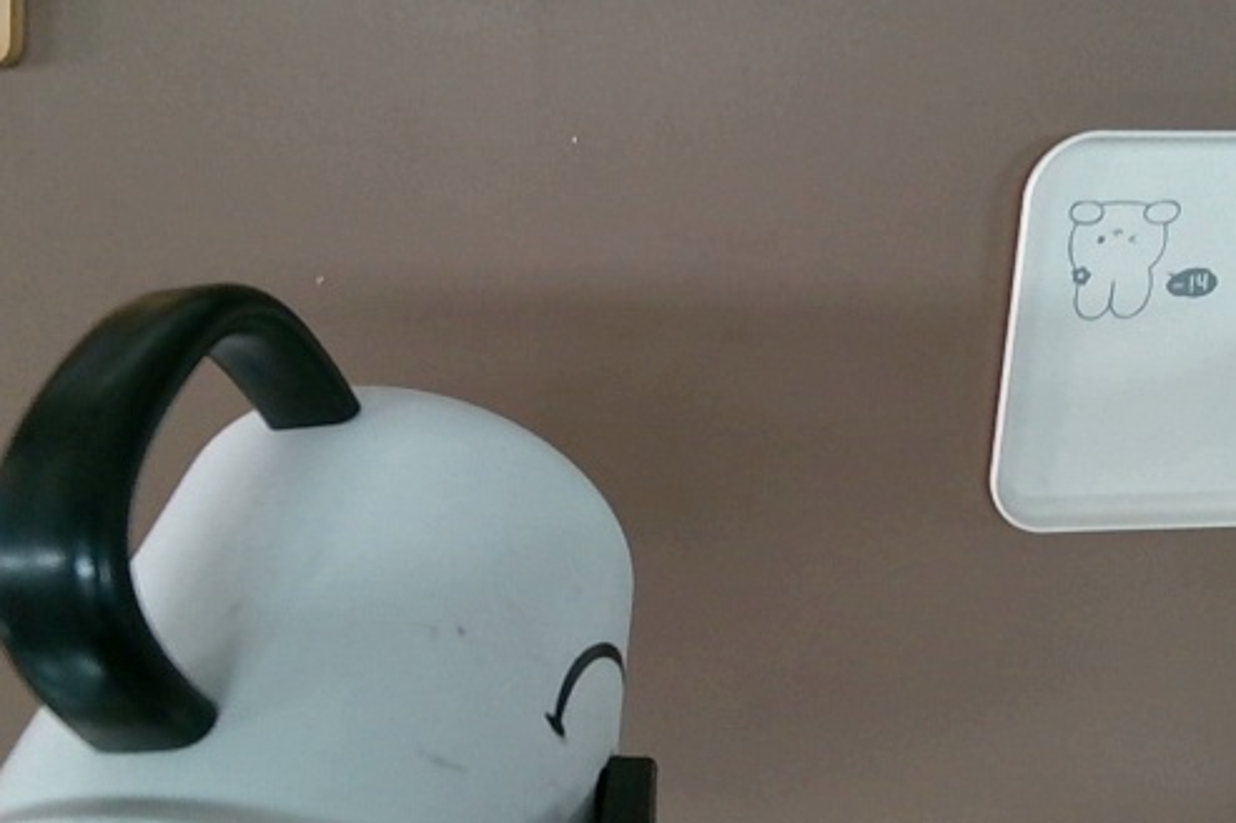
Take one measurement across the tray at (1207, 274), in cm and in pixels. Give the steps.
Actual span ≈ 22.3 cm
Edge pixels: (1215, 133), (1218, 524)
Span in the image = √((1218 - 1215)² + (524 - 133)²) = 391 px
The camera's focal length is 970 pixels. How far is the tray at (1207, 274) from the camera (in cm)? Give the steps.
Depth = focal length × actual span / span in the image = 970 × 22.3 / 391 = 55.3 cm
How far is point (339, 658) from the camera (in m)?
0.13
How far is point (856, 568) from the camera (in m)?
0.56
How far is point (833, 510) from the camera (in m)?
0.55
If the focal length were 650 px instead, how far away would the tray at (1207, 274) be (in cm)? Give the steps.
Depth = focal length × actual span / span in the image = 650 × 22.3 / 391 = 37.1 cm
